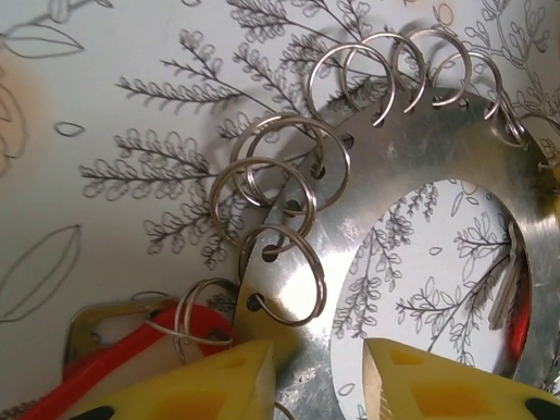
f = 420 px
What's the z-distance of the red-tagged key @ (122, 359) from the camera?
approx. 8.6 centimeters

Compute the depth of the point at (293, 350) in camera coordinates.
approx. 10.6 centimeters

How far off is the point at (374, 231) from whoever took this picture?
approx. 12.0 centimeters

